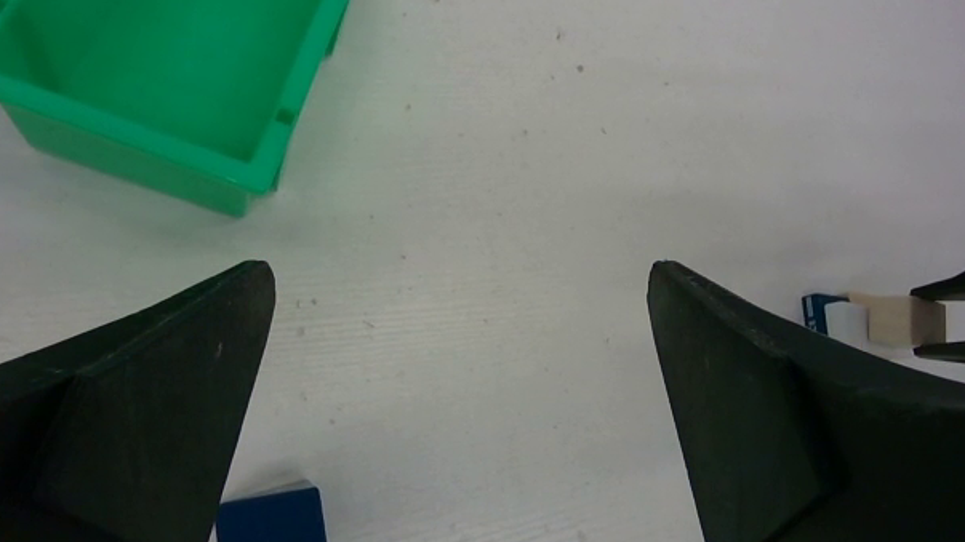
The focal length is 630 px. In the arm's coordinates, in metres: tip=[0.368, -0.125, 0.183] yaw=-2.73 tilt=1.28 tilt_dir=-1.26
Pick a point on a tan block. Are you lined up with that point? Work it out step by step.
Tan block: pixel (903, 322)
Going straight down, the gripper lands at: (343, 397)
Error right in the picture ≈ 0.330 m
Error up in the picture ≈ 0.053 m
Picture right, in the arm's axes = (cos(yaw), sin(yaw)) = (cos(-2.73), sin(-2.73)) = (-0.916, -0.400)
Picture up, in the arm's axes = (-sin(yaw), cos(yaw)) = (0.400, -0.916)
Move = error right * picture right + error up * picture up = 0.330 * (-0.916, -0.400) + 0.053 * (0.400, -0.916) = (-0.281, -0.181) m
New position = tip + move = (0.368, -0.125) + (-0.281, -0.181) = (0.087, -0.306) m
Distance to move = sqrt((-0.281)^2 + (-0.181)^2) = 0.334 m
Lined up (within 0.02 m)? 0.334 >= 0.02, so no
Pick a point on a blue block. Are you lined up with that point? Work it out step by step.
Blue block: pixel (271, 533)
Going straight down, the gripper lands at: (343, 397)
Error right in the picture ≈ -0.028 m
Error up in the picture ≈ -0.059 m
Picture right, in the arm's axes = (cos(yaw), sin(yaw)) = (cos(-2.73), sin(-2.73)) = (-0.916, -0.400)
Picture up, in the arm's axes = (-sin(yaw), cos(yaw)) = (0.400, -0.916)
Move = error right * picture right + error up * picture up = -0.028 * (-0.916, -0.400) + (-0.059) * (0.400, -0.916) = (0.002, 0.065) m
New position = tip + move = (0.368, -0.125) + (0.002, 0.065) = (0.370, -0.060) m
Distance to move = sqrt(0.002^2 + 0.065^2) = 0.065 m
Lined up (within 0.02 m)? 0.065 >= 0.02, so no
